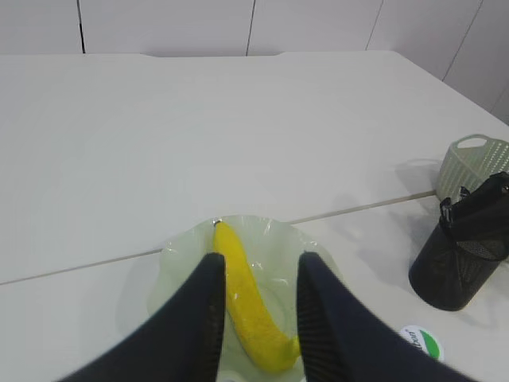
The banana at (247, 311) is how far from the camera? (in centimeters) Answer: Depth: 41.8 cm.
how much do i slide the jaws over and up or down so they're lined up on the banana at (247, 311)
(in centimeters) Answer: 1.2 cm left and 21.0 cm down in the gripper frame.
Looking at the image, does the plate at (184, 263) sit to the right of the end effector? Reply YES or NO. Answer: NO.
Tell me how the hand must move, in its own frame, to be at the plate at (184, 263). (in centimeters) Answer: The fingertips will meet the plate at (184, 263) after a gripper-frame move of 8.8 cm left, 18.4 cm down and 28.8 cm forward.
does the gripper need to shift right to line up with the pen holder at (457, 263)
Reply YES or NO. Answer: YES.
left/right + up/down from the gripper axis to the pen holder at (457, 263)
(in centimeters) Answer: In the gripper frame, pointing the fingers straight at the pen holder at (457, 263) calls for a shift of 23.2 cm right and 18.6 cm down.
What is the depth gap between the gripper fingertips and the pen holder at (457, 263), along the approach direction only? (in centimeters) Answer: Close to 29.5 cm.
